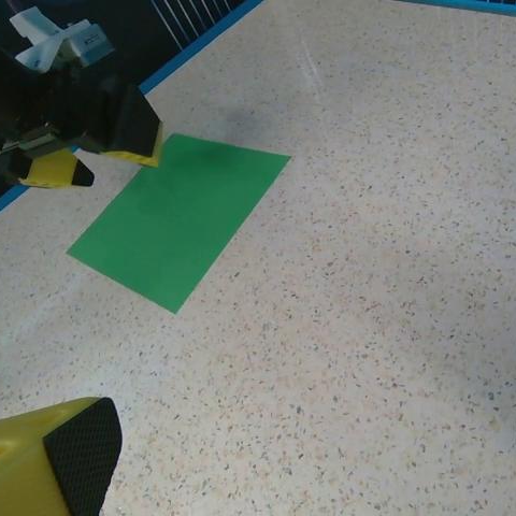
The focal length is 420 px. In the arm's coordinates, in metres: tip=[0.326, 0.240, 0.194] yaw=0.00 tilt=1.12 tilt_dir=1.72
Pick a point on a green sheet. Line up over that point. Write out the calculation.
Green sheet: at (158, 237)
Going straight down, the gripper lands at: (416, 509)
Offset right in the image: about -0.226 m
Offset up in the image: about 0.253 m
Image right, in the arm's axes = (cos(yaw), sin(yaw)) = (cos(0.00), sin(0.00)) = (1.000, 0.000)
Image up, in the arm's axes = (-sin(yaw), cos(yaw)) = (0.000, 1.000)
Move = offset right * image right + offset up * image up = -0.226 * (1.000, 0.000) + 0.253 * (0.000, 1.000) = (-0.226, 0.253) m
New position = tip + move = (0.326, 0.240) + (-0.226, 0.253) = (0.100, 0.493) m
Distance to move = sqrt((-0.226)^2 + 0.253^2) = 0.339 m
Already lined up (within 0.02 m)? 0.339 >= 0.02, so no
